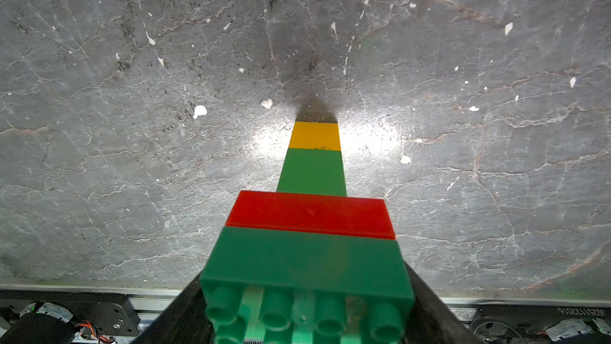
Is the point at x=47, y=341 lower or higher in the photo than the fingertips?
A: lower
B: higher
A
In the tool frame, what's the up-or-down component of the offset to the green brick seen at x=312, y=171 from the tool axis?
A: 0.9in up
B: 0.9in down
A
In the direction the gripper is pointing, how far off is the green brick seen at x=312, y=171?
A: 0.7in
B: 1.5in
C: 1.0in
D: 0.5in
B
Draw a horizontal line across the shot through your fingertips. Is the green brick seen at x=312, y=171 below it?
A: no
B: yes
A
